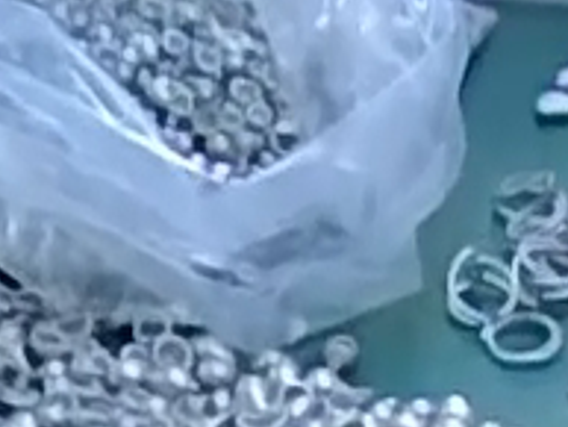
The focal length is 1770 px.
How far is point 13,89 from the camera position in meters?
0.489

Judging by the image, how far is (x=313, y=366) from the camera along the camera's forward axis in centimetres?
46.6

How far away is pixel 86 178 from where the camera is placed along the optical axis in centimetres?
46.6

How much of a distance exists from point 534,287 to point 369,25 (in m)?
0.092

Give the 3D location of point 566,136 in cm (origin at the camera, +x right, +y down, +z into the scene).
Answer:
(9.0, -2.4, 55.6)

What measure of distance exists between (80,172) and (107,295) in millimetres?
42

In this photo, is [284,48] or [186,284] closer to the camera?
[186,284]

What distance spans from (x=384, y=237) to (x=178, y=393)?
0.070 metres

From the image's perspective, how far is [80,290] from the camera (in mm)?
495

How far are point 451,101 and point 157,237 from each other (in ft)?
0.287

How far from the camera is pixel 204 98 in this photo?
0.522 m

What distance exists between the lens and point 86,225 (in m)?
0.474

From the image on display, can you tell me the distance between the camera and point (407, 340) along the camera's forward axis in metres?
0.476

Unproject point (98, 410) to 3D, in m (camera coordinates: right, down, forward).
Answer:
(-0.047, 0.051, 0.461)

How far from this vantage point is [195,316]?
0.481 m

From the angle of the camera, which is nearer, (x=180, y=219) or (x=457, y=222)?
(x=180, y=219)

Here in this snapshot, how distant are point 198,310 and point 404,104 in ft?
0.258

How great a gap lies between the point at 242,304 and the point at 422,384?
0.054 metres

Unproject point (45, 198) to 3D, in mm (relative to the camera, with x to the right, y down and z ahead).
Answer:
(-63, -4, 479)

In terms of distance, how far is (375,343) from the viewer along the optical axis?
47.4 cm
